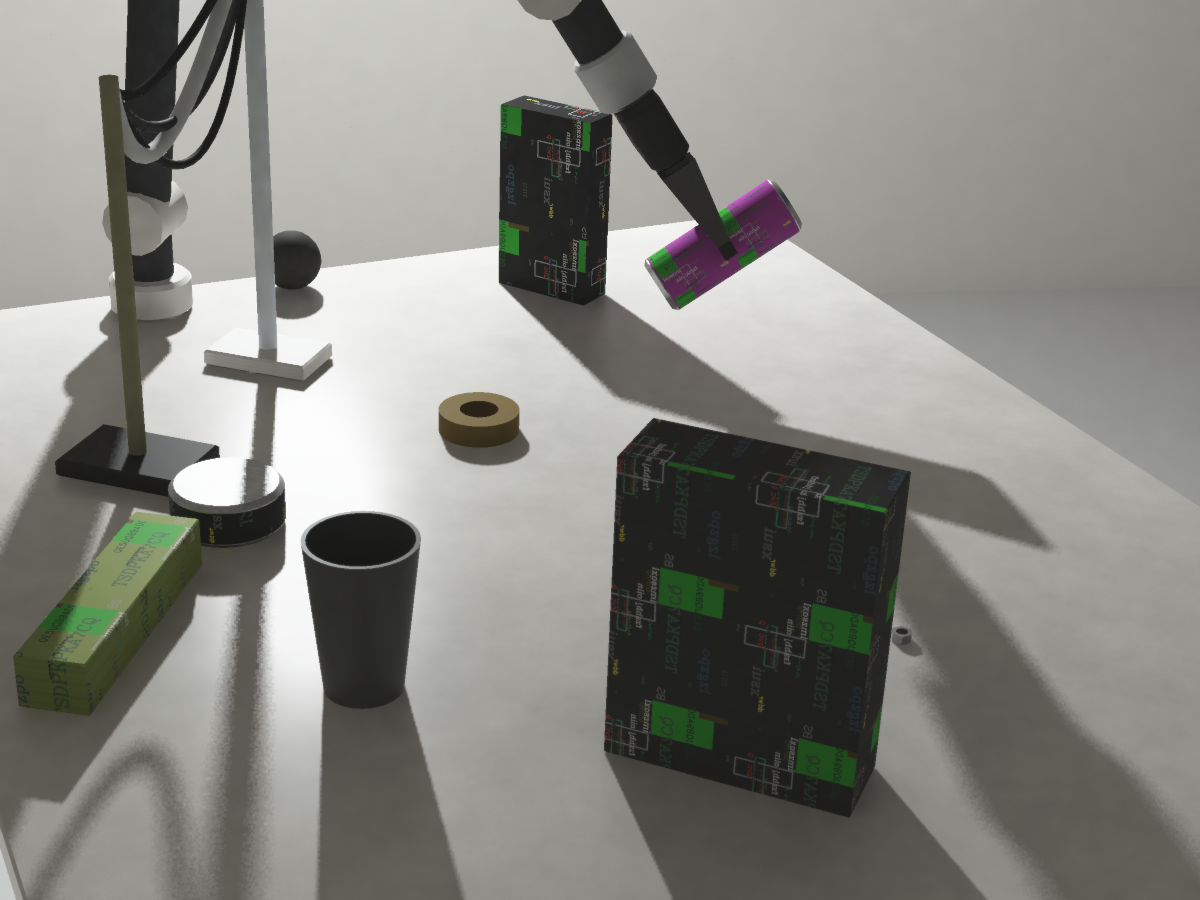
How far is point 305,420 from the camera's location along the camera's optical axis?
1.602m

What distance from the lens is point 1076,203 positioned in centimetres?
443.1

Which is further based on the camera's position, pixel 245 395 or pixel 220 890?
pixel 245 395

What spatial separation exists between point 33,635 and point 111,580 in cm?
7.8

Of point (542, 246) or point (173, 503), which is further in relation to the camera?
point (542, 246)

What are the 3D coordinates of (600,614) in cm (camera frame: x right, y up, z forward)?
(0.0, -11.5, 134.2)

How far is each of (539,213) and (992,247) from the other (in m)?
2.796

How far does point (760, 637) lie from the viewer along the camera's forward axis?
3.662 ft

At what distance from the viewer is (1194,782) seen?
118.9 centimetres

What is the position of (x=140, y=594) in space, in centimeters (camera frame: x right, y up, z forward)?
(-30.3, -9.5, 127.0)

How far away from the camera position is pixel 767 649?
1118 mm

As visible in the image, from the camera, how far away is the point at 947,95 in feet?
14.000

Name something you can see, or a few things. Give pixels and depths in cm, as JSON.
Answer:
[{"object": "box", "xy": [752, 612], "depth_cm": 111.1}, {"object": "nut", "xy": [901, 635], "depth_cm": 131.8}]

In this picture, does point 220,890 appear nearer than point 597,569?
Yes

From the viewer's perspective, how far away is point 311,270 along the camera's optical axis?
1.836 metres

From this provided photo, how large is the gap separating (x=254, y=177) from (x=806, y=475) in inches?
28.12

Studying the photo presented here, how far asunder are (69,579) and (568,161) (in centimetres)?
66.4

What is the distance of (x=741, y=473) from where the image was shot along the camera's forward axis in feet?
3.572
